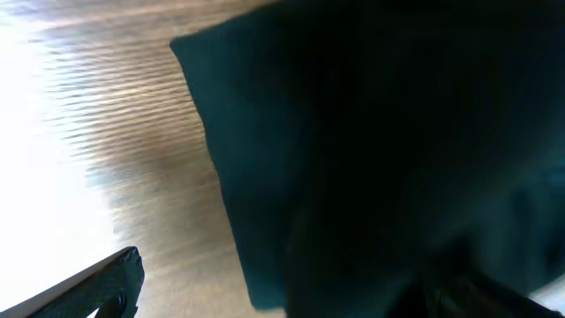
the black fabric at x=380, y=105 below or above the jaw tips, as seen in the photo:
above
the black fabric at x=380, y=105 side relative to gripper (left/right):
right
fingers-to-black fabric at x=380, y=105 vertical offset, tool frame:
up by 3.8 cm
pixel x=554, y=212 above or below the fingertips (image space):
above
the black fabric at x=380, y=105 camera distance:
12.8 cm
